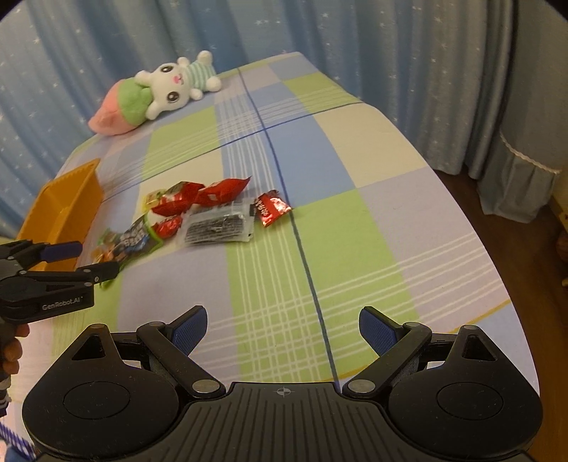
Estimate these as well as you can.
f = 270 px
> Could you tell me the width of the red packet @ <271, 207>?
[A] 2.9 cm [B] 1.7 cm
A
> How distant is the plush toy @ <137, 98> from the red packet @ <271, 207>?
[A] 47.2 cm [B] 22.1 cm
A
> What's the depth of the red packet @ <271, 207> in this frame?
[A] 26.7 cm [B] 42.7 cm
A
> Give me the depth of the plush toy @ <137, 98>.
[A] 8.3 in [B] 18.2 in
B
